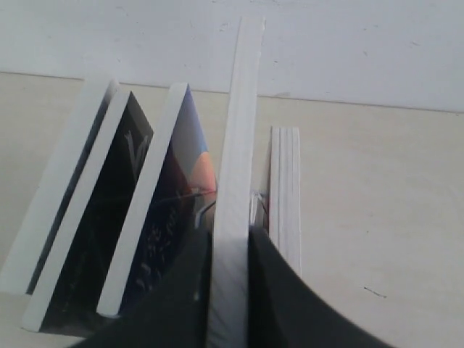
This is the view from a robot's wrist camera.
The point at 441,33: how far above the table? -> about 0.123 metres
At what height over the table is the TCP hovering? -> about 0.273 metres
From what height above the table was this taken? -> about 0.394 metres
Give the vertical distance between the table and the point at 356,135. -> about 0.000 metres
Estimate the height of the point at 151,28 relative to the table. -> about 0.108 metres
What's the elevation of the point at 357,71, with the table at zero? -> about 0.061 metres
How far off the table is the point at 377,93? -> about 0.025 metres
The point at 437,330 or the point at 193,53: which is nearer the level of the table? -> the point at 437,330
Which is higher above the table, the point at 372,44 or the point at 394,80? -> the point at 372,44
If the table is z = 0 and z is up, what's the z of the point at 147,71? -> about 0.032 metres
